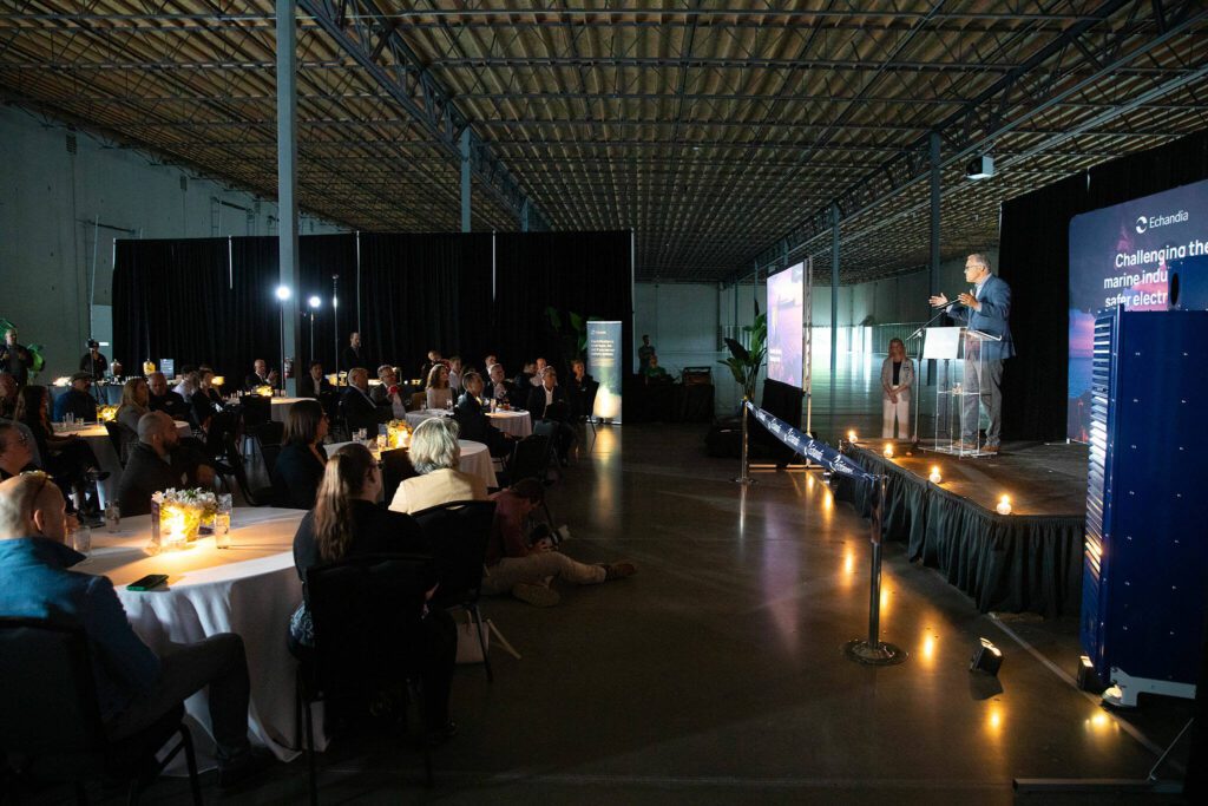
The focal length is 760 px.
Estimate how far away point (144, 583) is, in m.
2.480
